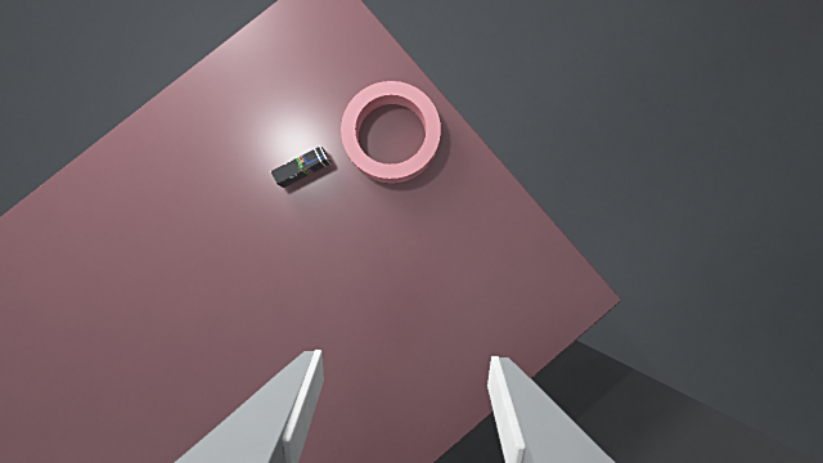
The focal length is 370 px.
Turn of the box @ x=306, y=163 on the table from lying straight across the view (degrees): 28
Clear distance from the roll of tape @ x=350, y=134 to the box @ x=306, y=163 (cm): 2.1
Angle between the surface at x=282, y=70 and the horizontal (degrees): 0
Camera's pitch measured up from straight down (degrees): 4
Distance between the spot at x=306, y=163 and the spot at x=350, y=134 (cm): 5.6
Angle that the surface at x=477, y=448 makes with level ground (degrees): 90
